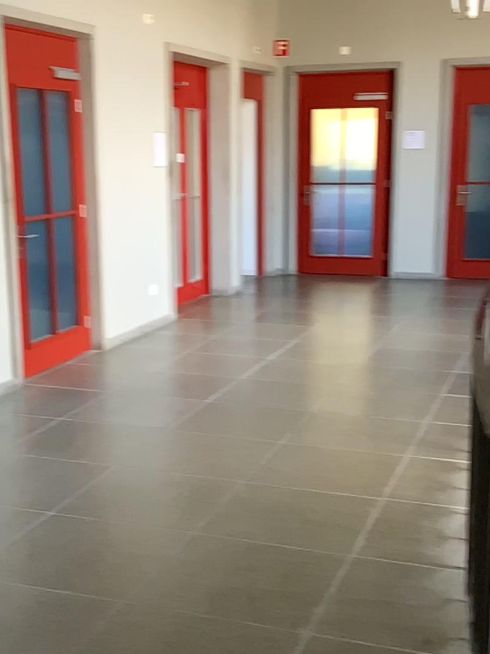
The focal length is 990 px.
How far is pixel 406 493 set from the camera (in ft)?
15.2

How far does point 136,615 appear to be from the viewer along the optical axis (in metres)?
3.44

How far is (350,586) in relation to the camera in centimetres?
367

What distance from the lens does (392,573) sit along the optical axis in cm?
379

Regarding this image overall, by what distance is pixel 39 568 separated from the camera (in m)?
3.80

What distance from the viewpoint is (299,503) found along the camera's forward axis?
449 centimetres
